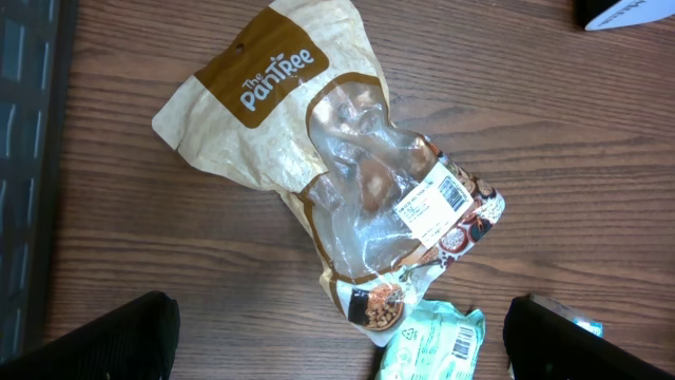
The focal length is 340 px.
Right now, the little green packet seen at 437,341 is 0.196 metres from the gripper tips.
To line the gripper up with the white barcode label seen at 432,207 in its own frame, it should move 0.065 metres to the right and 0.040 metres down.
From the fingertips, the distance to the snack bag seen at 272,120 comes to 0.133 metres.
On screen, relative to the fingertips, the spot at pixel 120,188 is higher.
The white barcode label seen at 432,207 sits 0.233 metres from the camera.
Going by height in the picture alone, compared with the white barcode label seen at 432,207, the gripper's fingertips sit lower.
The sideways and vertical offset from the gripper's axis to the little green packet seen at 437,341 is 0.075 metres to the right and 0.144 metres down.
